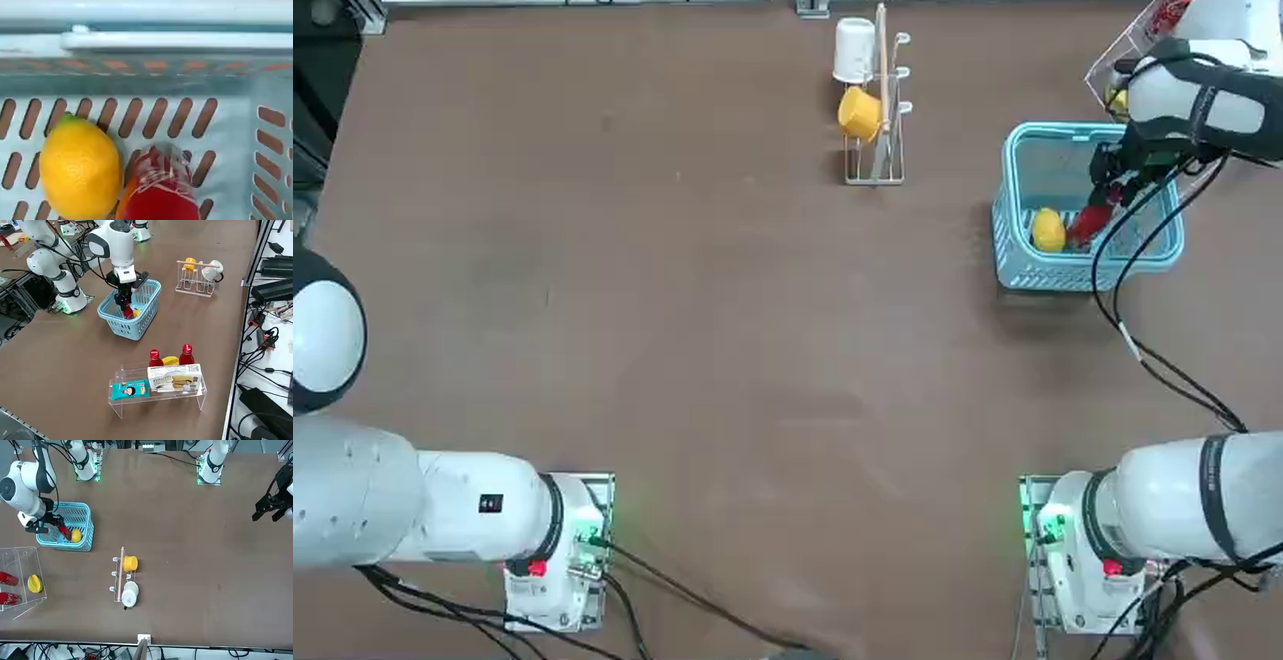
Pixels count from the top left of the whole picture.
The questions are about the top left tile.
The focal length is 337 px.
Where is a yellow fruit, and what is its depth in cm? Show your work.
Location: (80, 169)
Opposite edges: (64, 217), (97, 126)
Size in the image = sqrt((97 - 64)**2 + (217 - 126)**2) = 97 px
Physical size ~ 7.6 cm
Distance from the camera = focal length * physical size / size in the image = 337 * 7.6 / 97 = 26.4 cm
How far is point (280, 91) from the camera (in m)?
0.23
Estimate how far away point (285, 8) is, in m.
0.11
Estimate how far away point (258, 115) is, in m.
0.28
